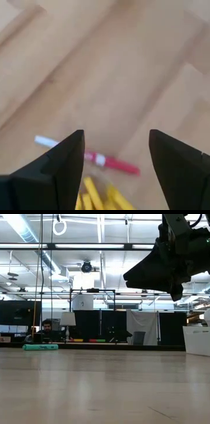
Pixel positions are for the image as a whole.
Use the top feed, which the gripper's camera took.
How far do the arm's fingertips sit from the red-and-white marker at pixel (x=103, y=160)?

5.4 in

